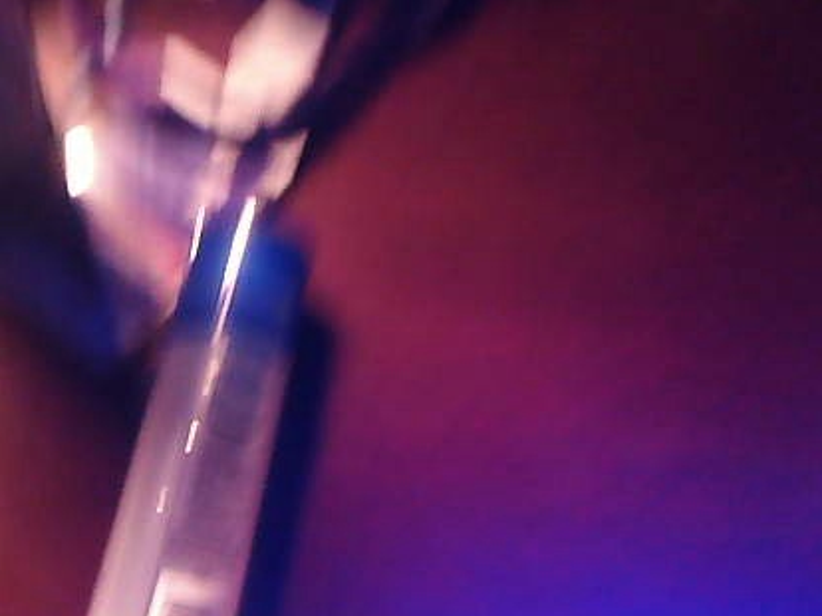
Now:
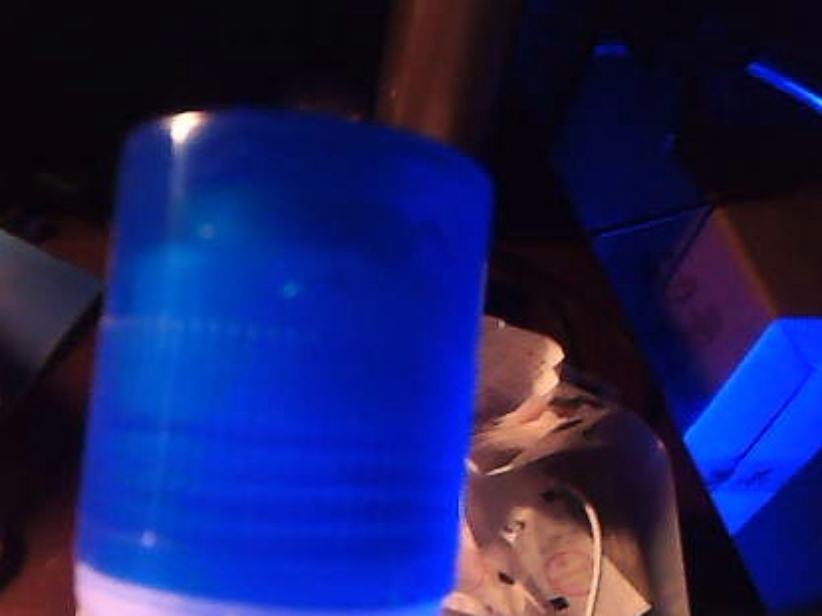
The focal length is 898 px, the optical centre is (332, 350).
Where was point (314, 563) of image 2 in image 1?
moved
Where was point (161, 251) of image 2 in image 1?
moved
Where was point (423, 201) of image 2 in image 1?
moved
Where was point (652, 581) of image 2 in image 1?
out of view
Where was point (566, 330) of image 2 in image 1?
out of view
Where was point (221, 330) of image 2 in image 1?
out of view
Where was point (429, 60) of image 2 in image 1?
out of view
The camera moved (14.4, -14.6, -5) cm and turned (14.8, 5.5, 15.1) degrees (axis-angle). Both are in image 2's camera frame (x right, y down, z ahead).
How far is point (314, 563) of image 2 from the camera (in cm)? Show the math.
In image 1: it moved, so can't triangulate
Depth ~ 6.9 cm
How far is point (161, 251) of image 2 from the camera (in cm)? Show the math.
In image 1: it moved, so can't triangulate
Depth ~ 7.3 cm
